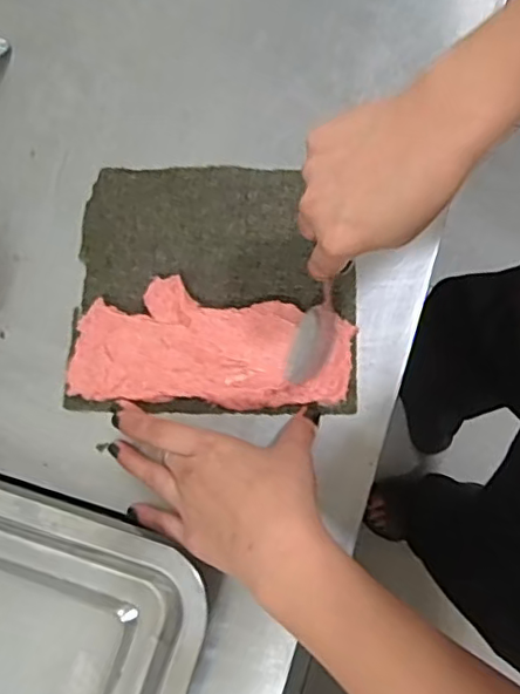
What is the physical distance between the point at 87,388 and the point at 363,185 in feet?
0.780

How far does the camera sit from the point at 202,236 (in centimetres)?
48.0

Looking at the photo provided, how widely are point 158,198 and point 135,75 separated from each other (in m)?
0.109

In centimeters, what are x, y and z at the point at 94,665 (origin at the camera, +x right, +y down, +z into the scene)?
(-10.1, 19.5, 42.2)

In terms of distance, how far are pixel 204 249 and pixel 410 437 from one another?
844 mm

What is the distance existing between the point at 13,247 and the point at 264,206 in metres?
0.184

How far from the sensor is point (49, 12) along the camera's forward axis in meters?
0.536

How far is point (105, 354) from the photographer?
1.499ft

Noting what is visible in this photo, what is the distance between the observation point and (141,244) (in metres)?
0.482

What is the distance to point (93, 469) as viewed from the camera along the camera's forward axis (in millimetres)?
449

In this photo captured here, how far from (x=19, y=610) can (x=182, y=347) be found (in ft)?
0.632

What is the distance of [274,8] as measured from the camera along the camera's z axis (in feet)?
1.718

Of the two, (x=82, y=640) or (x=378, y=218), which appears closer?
(x=378, y=218)

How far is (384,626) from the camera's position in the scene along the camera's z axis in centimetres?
30.5

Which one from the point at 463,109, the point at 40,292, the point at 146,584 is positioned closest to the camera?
the point at 463,109

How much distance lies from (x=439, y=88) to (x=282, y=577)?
24.4cm

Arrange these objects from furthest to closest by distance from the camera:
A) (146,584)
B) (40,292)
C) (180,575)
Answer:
(40,292) → (146,584) → (180,575)

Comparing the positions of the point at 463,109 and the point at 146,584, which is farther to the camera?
the point at 146,584

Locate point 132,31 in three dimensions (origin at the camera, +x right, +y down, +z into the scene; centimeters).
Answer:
(-10.0, -25.1, 52.9)

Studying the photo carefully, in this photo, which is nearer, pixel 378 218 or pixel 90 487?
pixel 378 218

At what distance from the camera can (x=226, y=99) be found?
0.509 metres

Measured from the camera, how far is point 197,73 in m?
0.515

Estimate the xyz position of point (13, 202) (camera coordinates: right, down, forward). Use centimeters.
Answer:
(-18.2, -10.8, 50.4)
